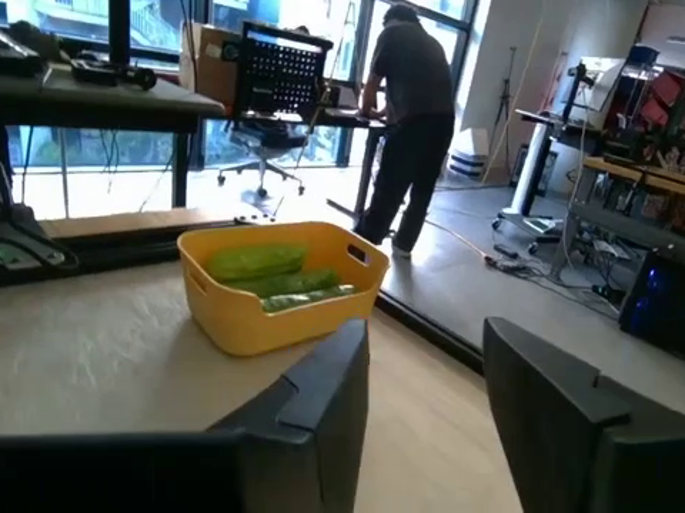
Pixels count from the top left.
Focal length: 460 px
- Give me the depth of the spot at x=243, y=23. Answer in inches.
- Depth: 86.3 in.
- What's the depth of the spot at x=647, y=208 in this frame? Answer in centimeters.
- About 304.2 cm.
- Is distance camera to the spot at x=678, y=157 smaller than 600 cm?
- yes
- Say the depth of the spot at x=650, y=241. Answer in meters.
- Estimated at 2.559 m.
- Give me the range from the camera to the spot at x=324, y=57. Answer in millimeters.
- Around 2464 mm.
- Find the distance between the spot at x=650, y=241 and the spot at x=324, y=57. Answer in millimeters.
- Around 2138 mm.
